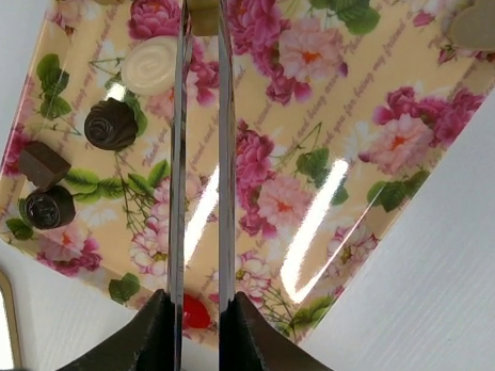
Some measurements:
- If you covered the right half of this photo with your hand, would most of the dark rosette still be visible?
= yes
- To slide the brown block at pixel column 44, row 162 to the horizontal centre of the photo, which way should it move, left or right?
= right
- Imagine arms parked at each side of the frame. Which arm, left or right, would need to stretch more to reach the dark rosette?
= right
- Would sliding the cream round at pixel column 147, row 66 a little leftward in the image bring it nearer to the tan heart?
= no
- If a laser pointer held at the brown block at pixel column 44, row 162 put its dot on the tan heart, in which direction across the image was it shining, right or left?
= right
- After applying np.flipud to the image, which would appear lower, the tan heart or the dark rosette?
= the tan heart
